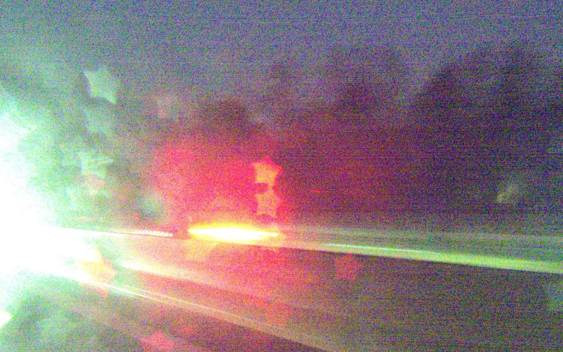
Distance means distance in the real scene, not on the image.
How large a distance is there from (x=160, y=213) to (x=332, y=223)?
27.0 meters

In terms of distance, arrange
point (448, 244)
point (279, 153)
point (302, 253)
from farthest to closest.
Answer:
point (279, 153) > point (448, 244) > point (302, 253)

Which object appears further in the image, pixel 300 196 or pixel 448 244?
pixel 300 196

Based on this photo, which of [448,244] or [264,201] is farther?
[264,201]

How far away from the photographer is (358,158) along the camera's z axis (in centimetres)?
4826

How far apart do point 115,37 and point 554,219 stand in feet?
89.2

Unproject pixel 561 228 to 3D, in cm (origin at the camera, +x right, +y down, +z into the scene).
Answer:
(1568, 285, 2260)

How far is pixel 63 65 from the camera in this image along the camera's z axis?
1.33 m

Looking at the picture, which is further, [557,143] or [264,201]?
[264,201]

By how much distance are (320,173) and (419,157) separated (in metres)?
16.6

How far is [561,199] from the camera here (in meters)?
25.6

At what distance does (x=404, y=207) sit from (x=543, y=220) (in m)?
10.4

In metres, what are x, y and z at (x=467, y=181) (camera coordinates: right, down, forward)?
(13.52, 0.41, 29.56)

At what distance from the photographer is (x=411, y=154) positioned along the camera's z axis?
34.4 meters

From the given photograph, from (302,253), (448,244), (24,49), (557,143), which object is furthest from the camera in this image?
(557,143)

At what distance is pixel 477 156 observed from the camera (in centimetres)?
3033

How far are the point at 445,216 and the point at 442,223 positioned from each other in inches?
19.0

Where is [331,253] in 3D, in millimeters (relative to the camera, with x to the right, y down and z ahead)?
(1471, 2192, 11829)

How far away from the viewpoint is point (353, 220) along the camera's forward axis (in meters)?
32.2

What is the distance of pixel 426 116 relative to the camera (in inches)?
1501

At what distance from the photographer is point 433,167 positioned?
109 ft

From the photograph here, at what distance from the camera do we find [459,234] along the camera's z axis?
2528cm

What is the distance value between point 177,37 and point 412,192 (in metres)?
33.0
